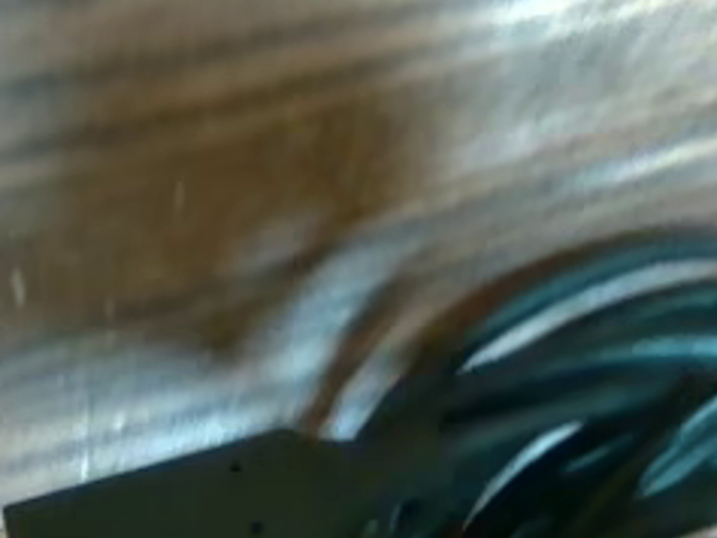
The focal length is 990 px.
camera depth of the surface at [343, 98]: 0.111 m.
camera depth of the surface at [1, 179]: 0.111 m.
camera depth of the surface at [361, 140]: 0.113 m.
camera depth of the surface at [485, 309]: 0.120 m.
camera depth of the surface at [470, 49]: 0.110 m.
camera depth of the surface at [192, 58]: 0.109 m.
